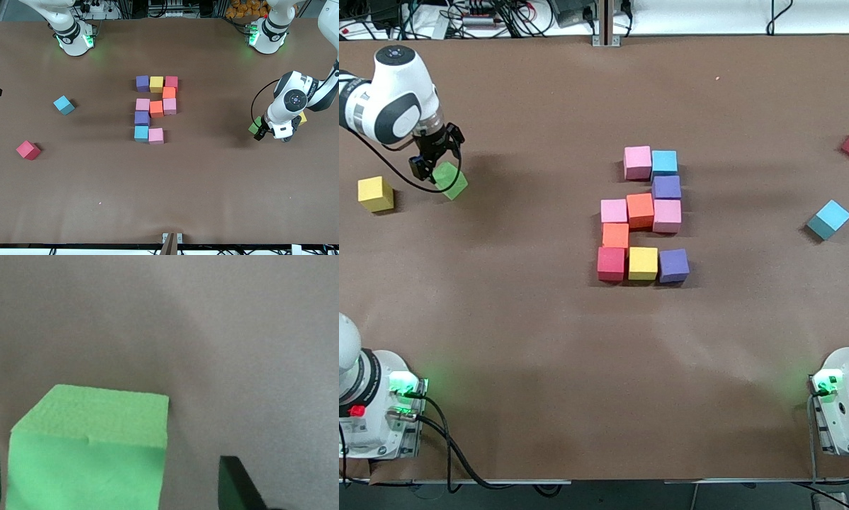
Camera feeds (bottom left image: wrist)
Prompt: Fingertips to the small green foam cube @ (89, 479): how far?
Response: 2.8 centimetres

